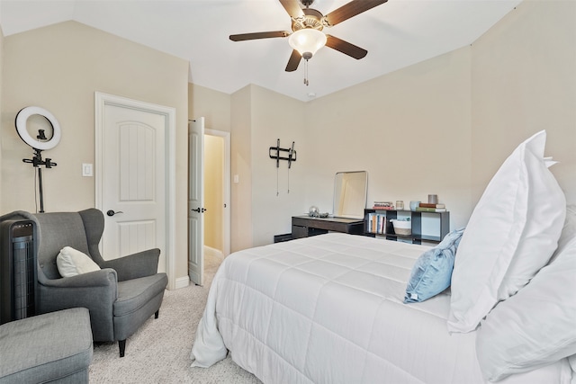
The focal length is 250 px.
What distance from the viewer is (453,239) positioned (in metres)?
1.17

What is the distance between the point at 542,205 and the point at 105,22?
3.47m

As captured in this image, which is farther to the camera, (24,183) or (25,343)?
(24,183)

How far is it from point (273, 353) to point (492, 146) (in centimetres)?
269

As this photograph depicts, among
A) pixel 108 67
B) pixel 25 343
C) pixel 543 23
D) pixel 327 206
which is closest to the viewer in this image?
pixel 25 343

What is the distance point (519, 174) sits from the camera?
812 millimetres

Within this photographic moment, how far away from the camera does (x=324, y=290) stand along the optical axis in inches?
46.4

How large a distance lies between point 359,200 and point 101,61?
11.6 ft

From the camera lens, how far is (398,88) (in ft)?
11.1

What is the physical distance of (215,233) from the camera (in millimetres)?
4508

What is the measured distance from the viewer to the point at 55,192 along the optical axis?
227 centimetres

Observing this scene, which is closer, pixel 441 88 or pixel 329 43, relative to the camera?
pixel 329 43

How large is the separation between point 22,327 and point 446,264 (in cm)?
201

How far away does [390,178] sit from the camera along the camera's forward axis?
347 centimetres

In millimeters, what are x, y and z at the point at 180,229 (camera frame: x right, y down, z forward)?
(-1304, 458, 3045)

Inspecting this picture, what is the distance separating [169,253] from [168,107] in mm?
1721

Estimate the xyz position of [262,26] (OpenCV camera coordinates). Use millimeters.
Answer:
(-249, -1610, 2441)

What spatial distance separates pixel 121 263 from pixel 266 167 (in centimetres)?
238

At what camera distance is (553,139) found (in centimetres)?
177

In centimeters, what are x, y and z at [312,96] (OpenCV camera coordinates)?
(42, -163, 430)

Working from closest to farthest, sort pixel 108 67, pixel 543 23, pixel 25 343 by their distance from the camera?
pixel 25 343, pixel 543 23, pixel 108 67

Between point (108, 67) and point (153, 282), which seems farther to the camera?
point (108, 67)

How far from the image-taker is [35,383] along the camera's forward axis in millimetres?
1017
